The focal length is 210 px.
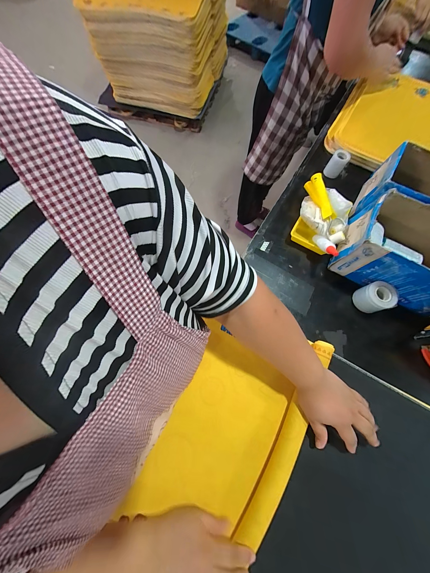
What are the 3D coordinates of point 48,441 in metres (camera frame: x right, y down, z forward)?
(-0.127, 0.118, 0.159)

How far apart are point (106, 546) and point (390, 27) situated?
4.831ft

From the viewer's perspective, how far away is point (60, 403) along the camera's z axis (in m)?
0.154

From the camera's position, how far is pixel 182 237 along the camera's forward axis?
7.86 inches

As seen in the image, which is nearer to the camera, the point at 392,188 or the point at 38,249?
the point at 38,249

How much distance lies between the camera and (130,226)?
157mm

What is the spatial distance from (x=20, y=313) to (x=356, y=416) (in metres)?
0.475

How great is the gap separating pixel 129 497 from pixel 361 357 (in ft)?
1.824

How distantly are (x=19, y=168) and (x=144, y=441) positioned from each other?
0.265 meters

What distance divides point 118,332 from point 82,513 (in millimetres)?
183

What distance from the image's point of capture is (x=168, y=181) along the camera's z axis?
188 mm

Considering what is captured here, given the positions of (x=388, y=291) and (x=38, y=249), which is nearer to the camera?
(x=38, y=249)

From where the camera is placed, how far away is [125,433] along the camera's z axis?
7.88 inches

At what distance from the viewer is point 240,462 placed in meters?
0.383

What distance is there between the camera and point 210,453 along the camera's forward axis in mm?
395

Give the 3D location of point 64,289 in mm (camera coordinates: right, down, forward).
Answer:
(-97, 2, 135)

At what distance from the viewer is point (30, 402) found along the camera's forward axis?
141 mm

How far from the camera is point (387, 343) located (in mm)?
535

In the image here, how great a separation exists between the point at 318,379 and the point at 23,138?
0.443m

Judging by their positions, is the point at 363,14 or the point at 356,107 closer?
the point at 363,14

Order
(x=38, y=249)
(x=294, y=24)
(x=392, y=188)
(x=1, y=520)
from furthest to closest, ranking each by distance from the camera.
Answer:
(x=294, y=24), (x=392, y=188), (x=1, y=520), (x=38, y=249)

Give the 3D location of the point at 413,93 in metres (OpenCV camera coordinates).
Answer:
(0.713, -0.693, 0.747)

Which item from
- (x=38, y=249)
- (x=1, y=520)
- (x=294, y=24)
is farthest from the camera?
(x=294, y=24)
